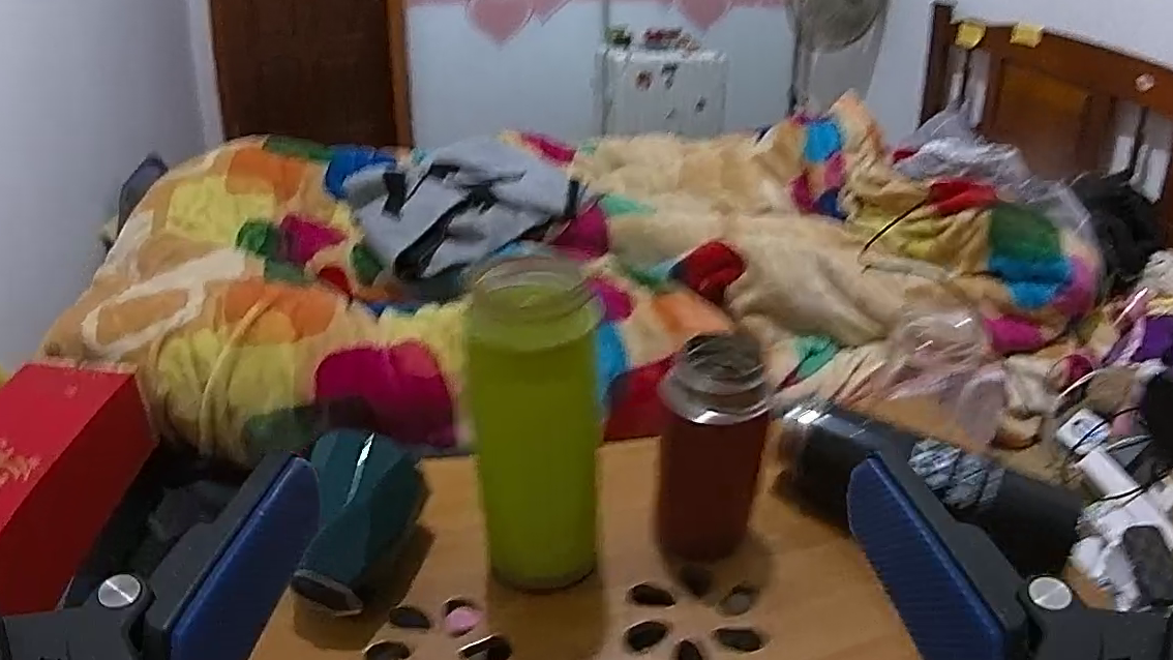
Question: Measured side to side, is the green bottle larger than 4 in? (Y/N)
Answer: N.

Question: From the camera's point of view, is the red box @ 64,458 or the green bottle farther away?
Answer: The red box.

